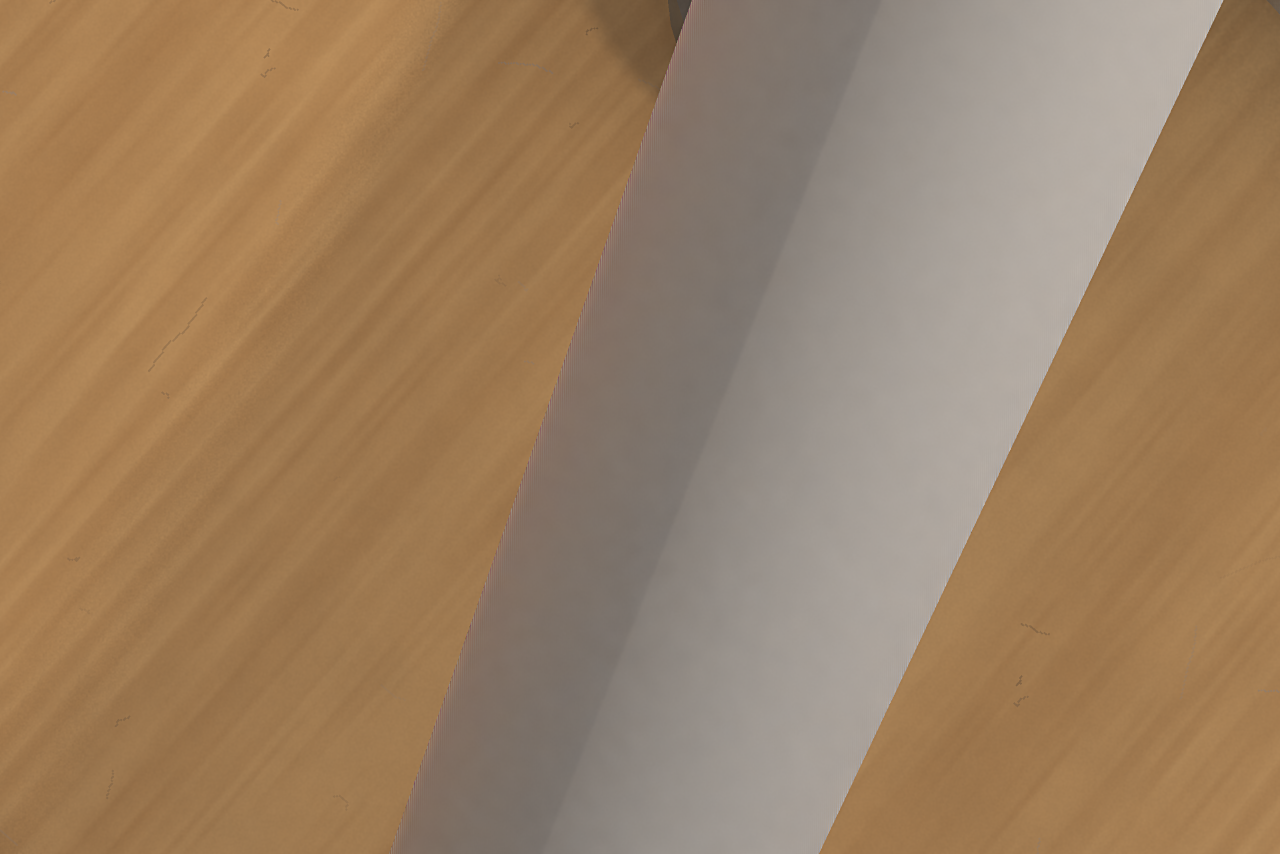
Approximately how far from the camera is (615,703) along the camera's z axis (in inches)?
17.87

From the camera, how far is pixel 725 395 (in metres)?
0.42

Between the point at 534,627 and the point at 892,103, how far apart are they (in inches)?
4.14

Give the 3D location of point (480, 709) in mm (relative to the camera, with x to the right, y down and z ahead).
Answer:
(-23, 41, 477)

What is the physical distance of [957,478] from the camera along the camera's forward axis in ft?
1.42

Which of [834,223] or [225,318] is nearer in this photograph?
[834,223]

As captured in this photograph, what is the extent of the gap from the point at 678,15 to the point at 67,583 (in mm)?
182

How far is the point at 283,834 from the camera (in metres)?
0.72

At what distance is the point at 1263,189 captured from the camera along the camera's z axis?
743 millimetres

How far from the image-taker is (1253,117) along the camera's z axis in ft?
2.45

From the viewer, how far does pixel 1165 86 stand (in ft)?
1.31

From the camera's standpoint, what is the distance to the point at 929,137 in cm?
39.1

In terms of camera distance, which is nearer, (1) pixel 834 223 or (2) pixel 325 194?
(1) pixel 834 223

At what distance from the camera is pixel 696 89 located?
1.351 feet

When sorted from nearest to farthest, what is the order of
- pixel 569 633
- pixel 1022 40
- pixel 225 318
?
pixel 1022 40, pixel 569 633, pixel 225 318

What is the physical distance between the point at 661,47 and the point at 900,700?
0.511ft

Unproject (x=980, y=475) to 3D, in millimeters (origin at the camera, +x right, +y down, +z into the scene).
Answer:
(45, 6, 437)

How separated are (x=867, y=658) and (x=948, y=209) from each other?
0.08m

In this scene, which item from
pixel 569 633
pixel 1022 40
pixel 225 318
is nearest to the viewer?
pixel 1022 40

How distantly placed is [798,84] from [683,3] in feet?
1.07

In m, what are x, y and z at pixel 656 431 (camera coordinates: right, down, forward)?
(0.002, 0.001, 0.430)

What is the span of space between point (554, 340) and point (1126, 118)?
347 millimetres

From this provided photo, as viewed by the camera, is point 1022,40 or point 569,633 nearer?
point 1022,40
